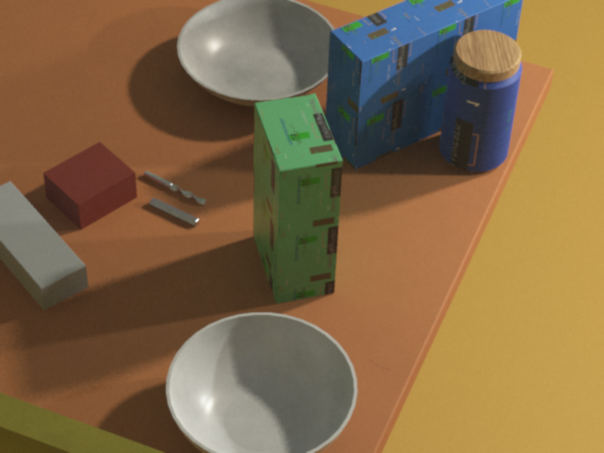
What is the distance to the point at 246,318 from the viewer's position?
1468 mm

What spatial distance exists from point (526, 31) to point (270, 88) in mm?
1318

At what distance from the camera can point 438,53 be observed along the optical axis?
1.636m

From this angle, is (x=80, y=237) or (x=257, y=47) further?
(x=257, y=47)

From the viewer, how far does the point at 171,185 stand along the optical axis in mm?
1653

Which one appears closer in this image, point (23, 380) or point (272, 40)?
point (23, 380)

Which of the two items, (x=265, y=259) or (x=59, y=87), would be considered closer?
(x=265, y=259)

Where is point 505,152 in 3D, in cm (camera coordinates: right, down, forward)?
(21.7, -7.9, 168.0)

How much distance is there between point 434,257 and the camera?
160.1cm

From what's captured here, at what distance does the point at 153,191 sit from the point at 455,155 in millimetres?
321

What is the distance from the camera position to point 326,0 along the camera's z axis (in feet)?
9.936

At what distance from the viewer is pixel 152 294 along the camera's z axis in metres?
1.556

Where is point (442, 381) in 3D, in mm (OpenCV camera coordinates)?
(213, 236, 2400)

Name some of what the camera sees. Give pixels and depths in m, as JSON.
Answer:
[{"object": "block", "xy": [90, 185], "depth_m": 1.607}, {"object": "jar", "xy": [480, 100], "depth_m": 1.606}]

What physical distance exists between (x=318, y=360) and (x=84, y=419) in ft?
0.726

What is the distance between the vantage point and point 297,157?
56.35 inches

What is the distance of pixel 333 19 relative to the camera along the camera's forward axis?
1858 mm

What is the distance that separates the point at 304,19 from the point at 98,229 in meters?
0.371
